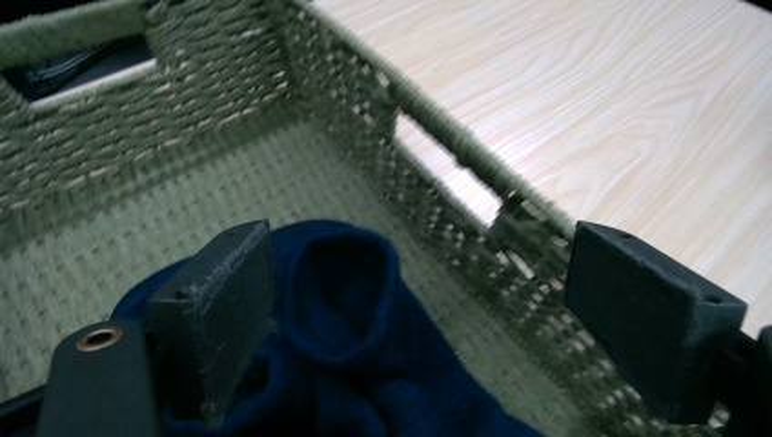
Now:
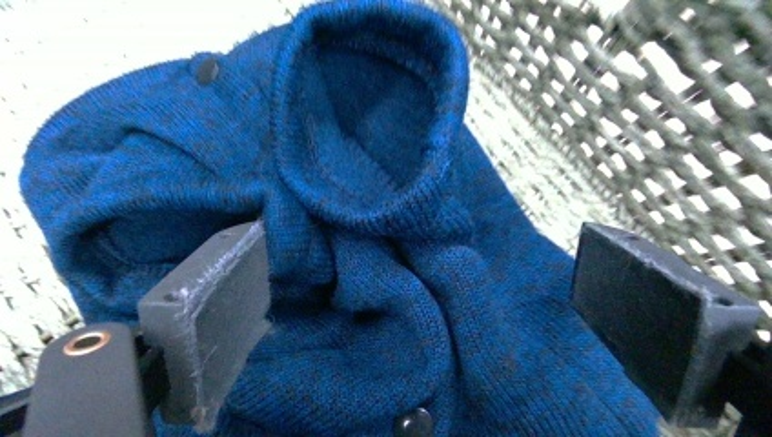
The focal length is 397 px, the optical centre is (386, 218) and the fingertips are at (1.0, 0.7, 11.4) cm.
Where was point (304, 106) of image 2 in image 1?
[302, 288]
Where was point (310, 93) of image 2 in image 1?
[302, 283]
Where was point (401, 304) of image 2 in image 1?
[359, 423]
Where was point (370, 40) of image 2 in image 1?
[345, 248]
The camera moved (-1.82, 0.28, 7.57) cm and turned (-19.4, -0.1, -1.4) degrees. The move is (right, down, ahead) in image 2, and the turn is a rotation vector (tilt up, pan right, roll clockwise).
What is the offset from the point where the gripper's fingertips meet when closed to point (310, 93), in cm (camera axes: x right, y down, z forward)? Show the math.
In image 1: (302, 283)
Lens distortion: small
Without the rotation = (302, 283) rotated by (19.4, 0.1, 1.4) degrees = (303, 145)
Parallax in y = 145 - 93 = 52 px
Pixels from centre = 145 - 218 = -73 px
Depth = (focal length · move down - pixels from centre · move ahead) / parallax = (397 · 0.28 - (-73) · 7.57) / 52 = (111.16 - (-552.61)) / 52 = 663.77 / 52 = 12.8 cm
Right of the camera = (x - centre x) · depth / focal length = (310 - 386) · 12.8 / 397 = -2.5 cm
Down from the camera = (y - centre y) · depth / focal length = (93 - 218) · 12.8 / 397 = -4.0 cm
Offset = (right, down, depth) - fingertips = (-2.5, -4.0, 12.8) - (1.0, 0.7, 11.4) = (-3.5, -4.7, 1.4) cm
Would closing now pinch that exact spot? no
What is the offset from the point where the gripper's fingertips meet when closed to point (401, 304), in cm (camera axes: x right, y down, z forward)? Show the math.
In image 1: (359, 423)
Lens distortion: small
Without the rotation = (359, 423) rotated by (19.4, 0.1, 1.4) degrees = (359, 273)
Parallax in x = 359 - 401 = -42 px
Pixels from centre = 359 - 386 = -27 px
Depth = (focal length · move right - pixels from centre · move ahead) / parallax = (397 · (-1.82) - (-27) · 7.57) / (-42) = (-722.54 - (-204.39)) / (-42) = -518.15 / (-42) = 12.3 cm
Right of the camera = (x - centre x) · depth / focal length = (401 - 386) · 12.3 / 397 = 0.5 cm
Down from the camera = (y - centre y) · depth / focal length = (304 - 218) · 12.3 / 397 = 2.7 cm
Offset = (right, down, depth) - fingertips = (0.5, 2.7, 12.3) - (1.0, 0.7, 11.4) = (-0.5, 2.0, 0.9) cm
Would closing now pinch that exact spot? no
